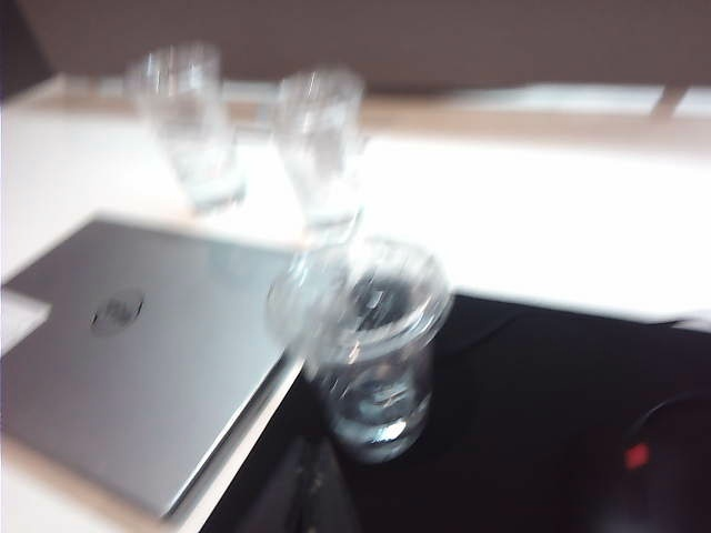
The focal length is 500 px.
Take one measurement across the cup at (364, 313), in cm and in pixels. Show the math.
Actual span ~ 11.7 cm
Edge pixels: (327, 248), (426, 418)
Span in the image = sqrt((426 - 327)**2 + (418 - 248)**2) = 197 px
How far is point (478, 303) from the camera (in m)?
0.386
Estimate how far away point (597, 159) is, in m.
0.522
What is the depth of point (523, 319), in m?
0.366
